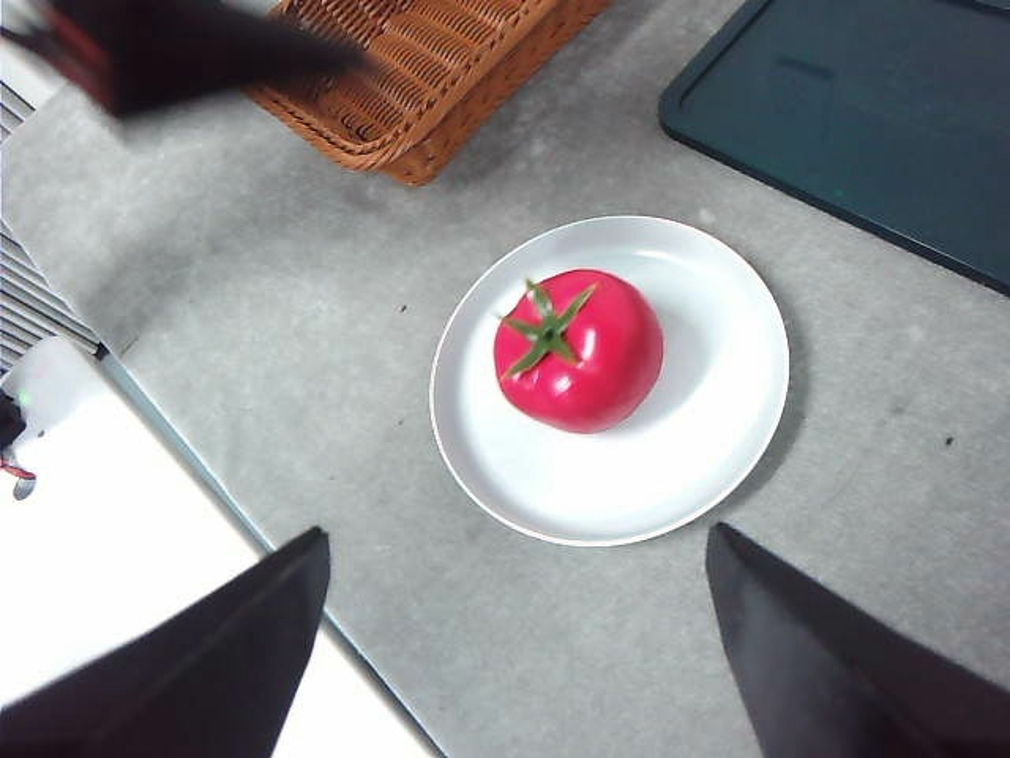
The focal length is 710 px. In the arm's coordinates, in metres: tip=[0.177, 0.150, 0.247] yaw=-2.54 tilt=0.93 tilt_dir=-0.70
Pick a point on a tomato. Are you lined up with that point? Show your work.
Tomato: pixel (578, 348)
Spot straight below the gripper: (689, 689)
Error right in the image ≈ -0.025 m
Error up in the image ≈ 0.136 m
Image right, in the arm's axes = (cos(yaw), sin(yaw)) = (cos(-2.54), sin(-2.54)) = (-0.824, -0.566)
Image up, in the arm's axes = (-sin(yaw), cos(yaw)) = (0.566, -0.824)
Move = error right × image right + error up × image up = -0.025 × (-0.824, -0.566) + 0.136 × (0.566, -0.824) = (0.098, -0.098) m
Target = tip + move = (0.177, 0.150) + (0.098, -0.098) = (0.275, 0.052) m
Distance to move = √(0.098² + (-0.098)²) = 0.139 m
Lined up (within 0.02 m)? 0.139 ≥ 0.02, so no
